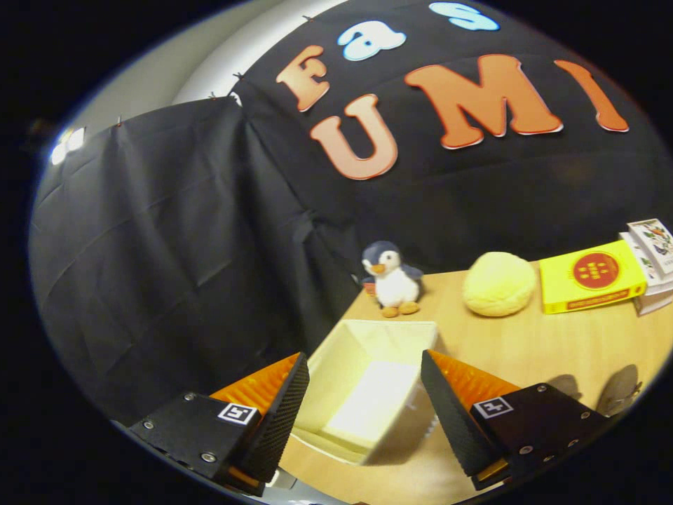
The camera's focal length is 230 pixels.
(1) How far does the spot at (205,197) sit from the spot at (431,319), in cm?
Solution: About 100.5 cm.
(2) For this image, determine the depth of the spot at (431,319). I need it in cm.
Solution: About 52.9 cm.
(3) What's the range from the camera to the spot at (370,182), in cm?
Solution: About 80.2 cm.
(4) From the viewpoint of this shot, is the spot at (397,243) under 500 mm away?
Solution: No.
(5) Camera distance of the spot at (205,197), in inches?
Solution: About 34.1 in.
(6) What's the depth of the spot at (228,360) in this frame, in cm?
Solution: About 74.7 cm.
